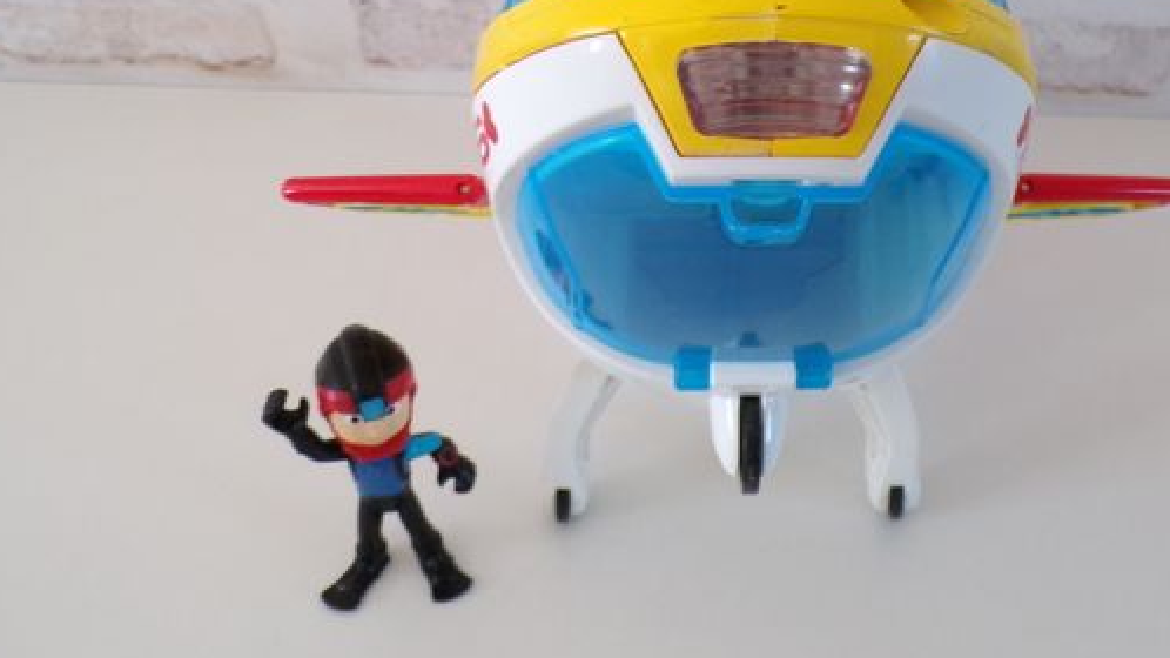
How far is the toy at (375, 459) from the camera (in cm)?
29.2
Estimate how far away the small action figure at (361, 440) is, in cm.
29.2
